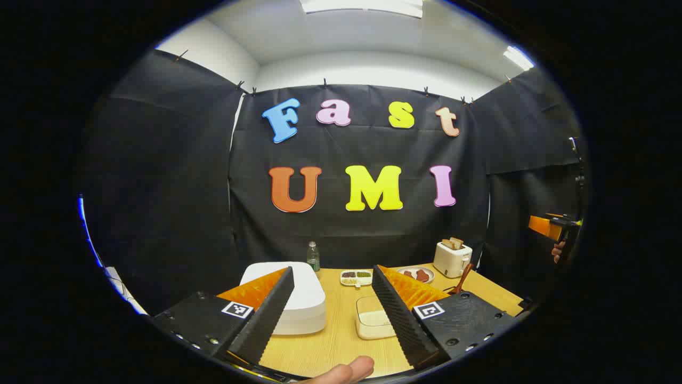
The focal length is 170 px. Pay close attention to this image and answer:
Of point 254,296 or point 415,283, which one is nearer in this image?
point 254,296

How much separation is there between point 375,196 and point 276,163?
0.633 meters

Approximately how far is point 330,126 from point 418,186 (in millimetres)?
683

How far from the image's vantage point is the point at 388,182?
96.5 centimetres

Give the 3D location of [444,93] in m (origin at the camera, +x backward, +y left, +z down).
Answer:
(-0.930, -0.814, -0.902)

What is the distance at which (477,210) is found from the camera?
0.800 metres

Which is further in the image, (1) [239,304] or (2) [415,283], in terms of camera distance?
(2) [415,283]

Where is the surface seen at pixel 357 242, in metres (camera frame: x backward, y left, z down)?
(-0.951, -0.096, 0.322)

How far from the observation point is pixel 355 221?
0.960 meters

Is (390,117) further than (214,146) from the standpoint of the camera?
Yes

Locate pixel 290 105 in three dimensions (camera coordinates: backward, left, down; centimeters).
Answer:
(-99.1, 35.3, -69.7)

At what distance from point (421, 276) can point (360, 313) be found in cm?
36.2

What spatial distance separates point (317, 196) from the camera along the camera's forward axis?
0.972 metres

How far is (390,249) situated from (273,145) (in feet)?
3.387

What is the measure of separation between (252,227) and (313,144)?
0.694m

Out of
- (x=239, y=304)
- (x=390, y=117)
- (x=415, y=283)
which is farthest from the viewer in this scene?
(x=390, y=117)

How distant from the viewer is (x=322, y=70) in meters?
1.051

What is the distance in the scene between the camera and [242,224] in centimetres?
94.0

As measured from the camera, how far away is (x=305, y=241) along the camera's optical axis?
3.100 feet

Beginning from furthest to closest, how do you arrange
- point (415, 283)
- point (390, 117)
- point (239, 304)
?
point (390, 117) → point (415, 283) → point (239, 304)

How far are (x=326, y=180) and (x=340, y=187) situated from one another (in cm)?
9.2

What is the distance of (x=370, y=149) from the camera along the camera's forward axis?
3.185 feet

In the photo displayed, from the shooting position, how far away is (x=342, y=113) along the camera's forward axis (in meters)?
0.980
